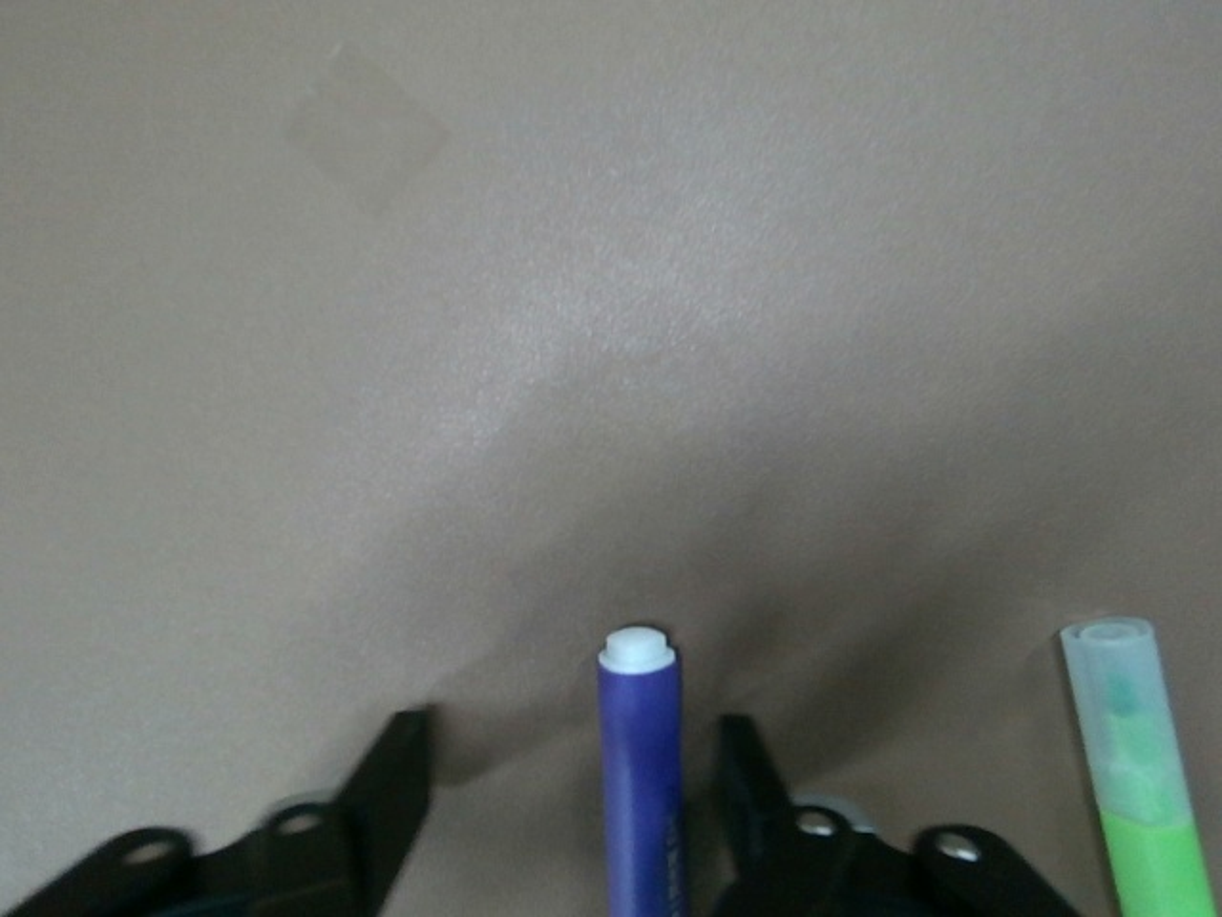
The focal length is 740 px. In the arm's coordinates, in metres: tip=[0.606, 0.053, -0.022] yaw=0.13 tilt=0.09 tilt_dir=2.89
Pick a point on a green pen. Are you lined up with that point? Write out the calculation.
Green pen: at (1121, 705)
Going straight down, the gripper lands at: (570, 746)
Offset right in the picture ≈ 0.107 m
Offset up in the picture ≈ 0.017 m
Picture right, in the arm's axes = (cos(yaw), sin(yaw)) = (cos(0.13), sin(0.13)) = (0.992, 0.130)
Picture up, in the arm's axes = (-sin(yaw), cos(yaw)) = (-0.130, 0.992)
Move = offset right * picture right + offset up * picture up = 0.107 * (0.992, 0.130) + 0.017 * (-0.130, 0.992) = (0.104, 0.031) m
Target = tip + move = (0.606, 0.053) + (0.104, 0.031) = (0.710, 0.084) m
Distance to move = sqrt(0.104^2 + 0.031^2) = 0.109 m
Lined up (within 0.02 m)? 0.109 >= 0.02, so no
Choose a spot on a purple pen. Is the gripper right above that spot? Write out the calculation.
Purple pen: at (638, 667)
Going straight down, the gripper lands at: (570, 746)
Offset right in the picture ≈ 0.018 m
Offset up in the picture ≈ 0.027 m
Picture right, in the arm's axes = (cos(yaw), sin(yaw)) = (cos(0.13), sin(0.13)) = (0.992, 0.130)
Picture up, in the arm's axes = (-sin(yaw), cos(yaw)) = (-0.130, 0.992)
Move = offset right * picture right + offset up * picture up = 0.018 * (0.992, 0.130) + 0.027 * (-0.130, 0.992) = (0.014, 0.029) m
Target = tip + move = (0.606, 0.053) + (0.014, 0.029) = (0.620, 0.082) m
Distance to move = sqrt(0.014^2 + 0.029^2) = 0.032 m
Lined up (within 0.02 m)? 0.032 >= 0.02, so no
